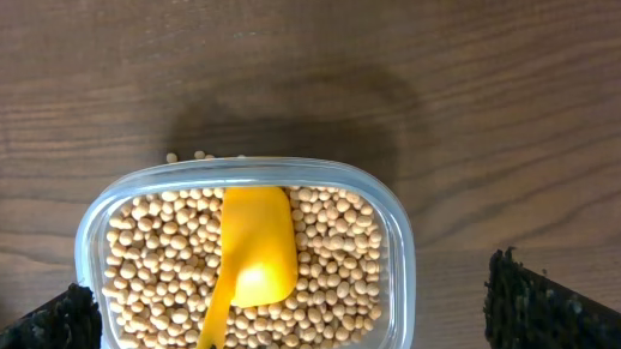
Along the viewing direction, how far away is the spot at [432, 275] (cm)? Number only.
25.8

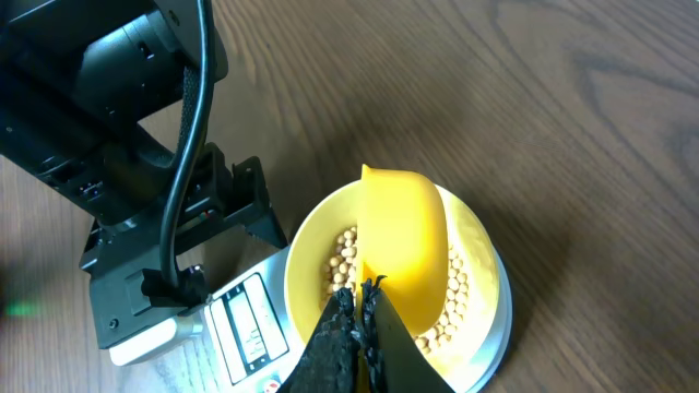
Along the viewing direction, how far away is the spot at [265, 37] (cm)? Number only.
42.5

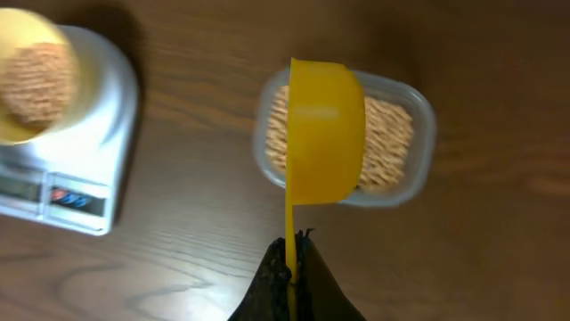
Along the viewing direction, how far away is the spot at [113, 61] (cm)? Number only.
30.3

